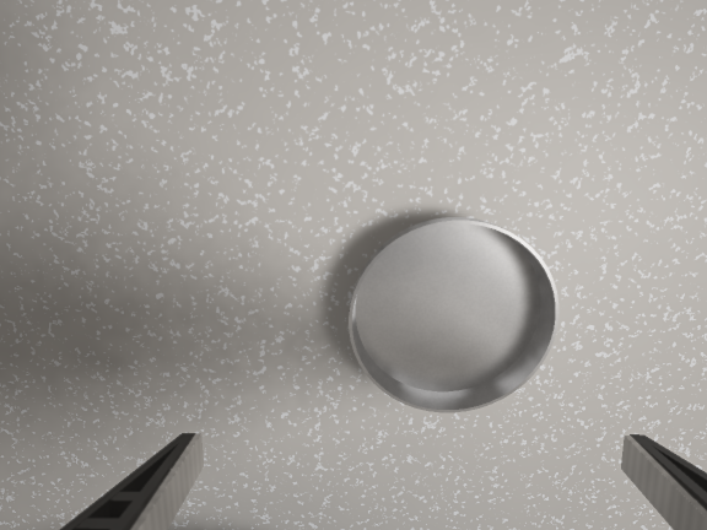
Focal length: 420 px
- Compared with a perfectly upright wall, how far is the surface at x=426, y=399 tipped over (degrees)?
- approx. 6 degrees
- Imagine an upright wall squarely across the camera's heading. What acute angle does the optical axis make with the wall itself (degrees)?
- approx. 18 degrees
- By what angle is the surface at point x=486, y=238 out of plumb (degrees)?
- approx. 90 degrees
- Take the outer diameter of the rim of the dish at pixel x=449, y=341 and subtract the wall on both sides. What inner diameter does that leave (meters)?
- approx. 0.06 metres
